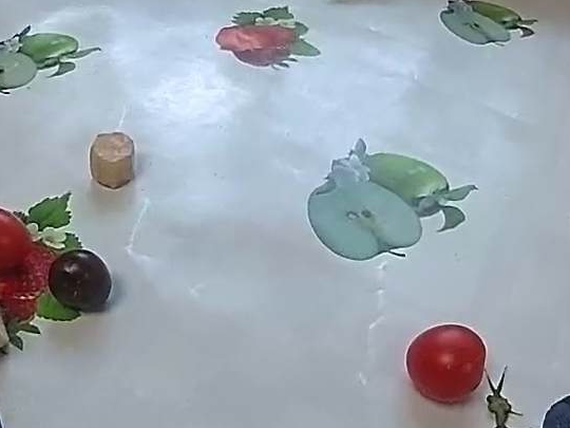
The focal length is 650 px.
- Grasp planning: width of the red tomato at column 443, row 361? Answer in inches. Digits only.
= 1.3
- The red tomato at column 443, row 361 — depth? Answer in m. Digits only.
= 0.251
